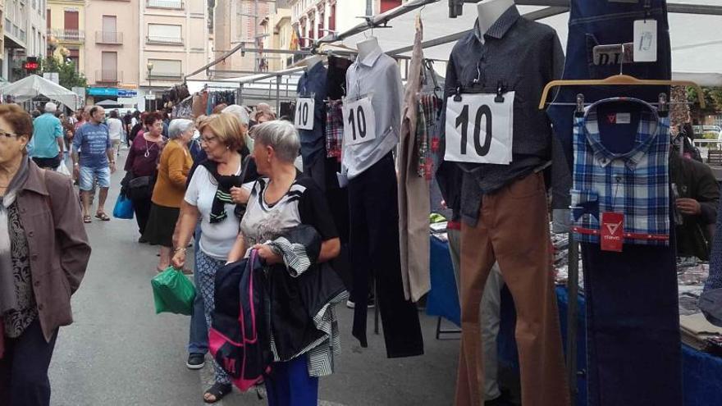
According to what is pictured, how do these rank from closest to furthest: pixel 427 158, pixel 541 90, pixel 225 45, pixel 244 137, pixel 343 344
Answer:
1. pixel 541 90
2. pixel 427 158
3. pixel 244 137
4. pixel 343 344
5. pixel 225 45

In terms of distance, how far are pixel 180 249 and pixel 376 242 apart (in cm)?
118

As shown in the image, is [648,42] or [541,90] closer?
[648,42]

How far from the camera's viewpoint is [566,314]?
393cm

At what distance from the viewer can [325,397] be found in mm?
4852

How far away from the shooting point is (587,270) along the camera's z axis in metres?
2.79

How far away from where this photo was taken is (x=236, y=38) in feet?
193

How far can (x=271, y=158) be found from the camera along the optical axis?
12.2 feet

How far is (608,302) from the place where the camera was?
107 inches

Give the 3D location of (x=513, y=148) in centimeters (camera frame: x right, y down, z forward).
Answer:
(66, -24, 329)

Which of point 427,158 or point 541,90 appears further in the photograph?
point 427,158

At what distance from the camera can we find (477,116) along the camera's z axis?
3438mm

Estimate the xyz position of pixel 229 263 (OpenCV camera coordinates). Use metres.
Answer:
(-0.63, 0.29, 3.64)

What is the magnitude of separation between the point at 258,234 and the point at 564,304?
161cm

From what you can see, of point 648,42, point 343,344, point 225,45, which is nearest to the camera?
point 648,42

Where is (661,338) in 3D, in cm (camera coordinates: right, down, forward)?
(104, 47, 265)

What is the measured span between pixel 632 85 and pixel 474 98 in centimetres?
91

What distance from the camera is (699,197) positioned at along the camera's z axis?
15.8ft

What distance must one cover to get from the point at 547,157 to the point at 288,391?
1622 mm

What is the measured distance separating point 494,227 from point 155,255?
283 inches

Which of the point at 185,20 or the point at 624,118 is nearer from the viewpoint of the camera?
the point at 624,118

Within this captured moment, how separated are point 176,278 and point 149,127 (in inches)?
246

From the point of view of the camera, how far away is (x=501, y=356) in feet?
14.7
